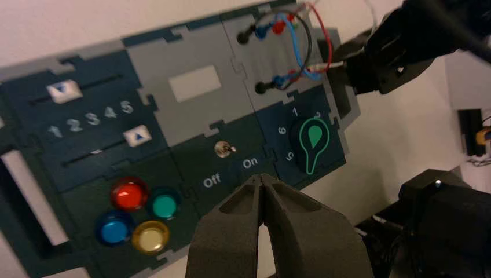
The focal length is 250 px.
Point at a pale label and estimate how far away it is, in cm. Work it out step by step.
Position in the image: (195, 83)
Endpoints: (172, 91), (217, 75)
Size in pixels = √((217 − 172)² + (91 − 75)²) = 48 px
Real size ≈ 4.8 cm
Depth = focal length × real size / size in pixels = 250 × 4.8 / 48 = 25.0 cm
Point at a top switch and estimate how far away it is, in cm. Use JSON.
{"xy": [223, 149], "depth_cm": 26.5}
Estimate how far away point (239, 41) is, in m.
0.27
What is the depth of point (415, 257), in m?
0.36
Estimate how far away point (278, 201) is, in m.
0.10
